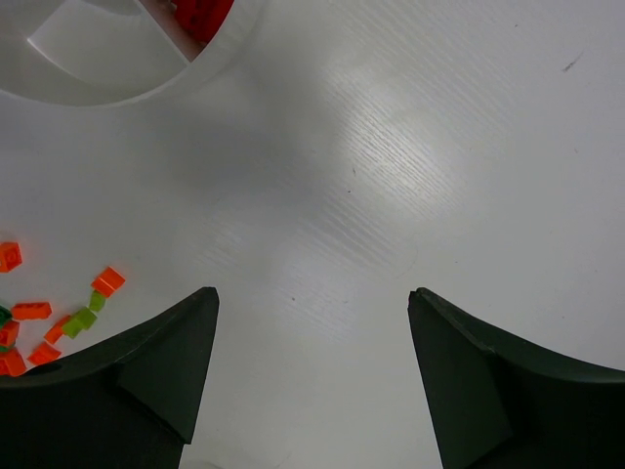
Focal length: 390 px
- Suppose the planner flips the frame vertically. Which side, right or left, holds the orange lego at (x=109, y=280)?
- Left.
- In photo terms, if a rope tied to the lime-green lego at (x=99, y=300) is pulled rightwards, does the lime-green lego at (x=99, y=300) move away from the centre or toward the centre?
- Toward the centre.
- In the camera's view, which direction should the gripper travel to get farther from the orange lego at (x=109, y=280), left or right?
- Right.
- Suppose someone pokes the lime-green lego at (x=99, y=300) so it slides right in the picture; does it go toward the centre or away from the centre of the frame?
- Toward the centre.
